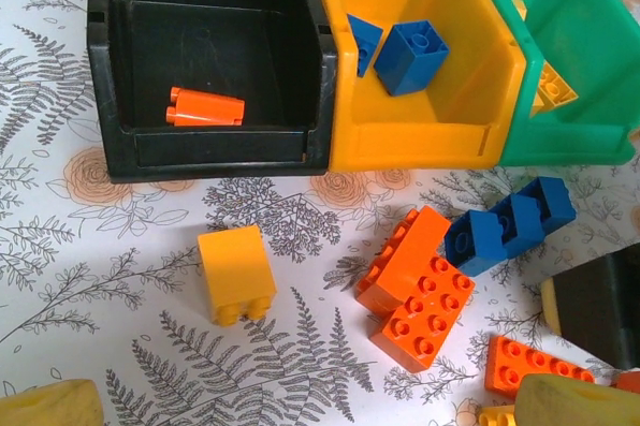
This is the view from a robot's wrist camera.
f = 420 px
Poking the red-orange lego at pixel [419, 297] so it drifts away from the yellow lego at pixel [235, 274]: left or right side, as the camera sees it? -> left
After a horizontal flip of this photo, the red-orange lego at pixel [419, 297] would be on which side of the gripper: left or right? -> left
